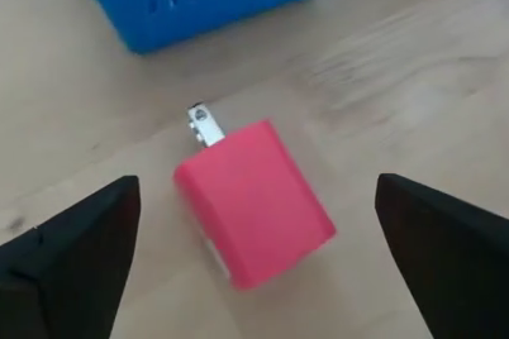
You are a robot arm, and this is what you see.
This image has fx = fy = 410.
Find: distance between gripper tips and the blue bin located at column 169, row 0. Measure in centimetres. 6.5 centimeters, roughly.
Report fingertip-to-pink charger range. Measure in centimetres. My estimate: 1.0 centimeters.
